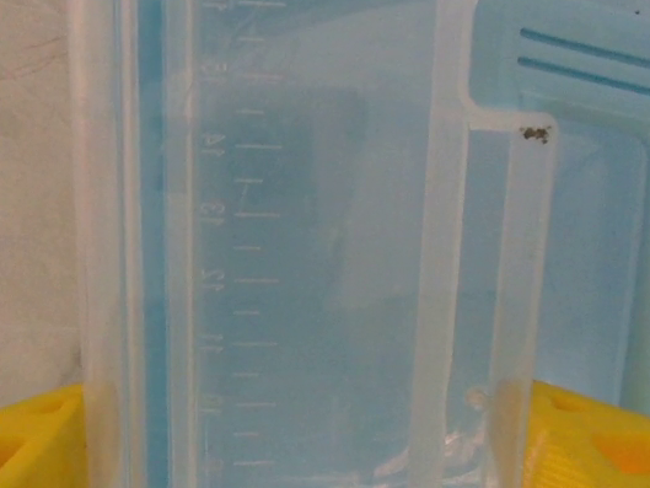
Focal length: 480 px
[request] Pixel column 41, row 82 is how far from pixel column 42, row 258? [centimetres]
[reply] 6.7 cm
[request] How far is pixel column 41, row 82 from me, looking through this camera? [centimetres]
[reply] 17.1 cm
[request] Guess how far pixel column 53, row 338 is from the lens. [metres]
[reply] 0.191 m
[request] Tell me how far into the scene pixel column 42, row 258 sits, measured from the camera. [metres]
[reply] 0.184 m
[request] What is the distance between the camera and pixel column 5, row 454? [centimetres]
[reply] 6.8 cm
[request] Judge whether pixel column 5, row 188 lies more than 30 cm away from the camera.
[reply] no
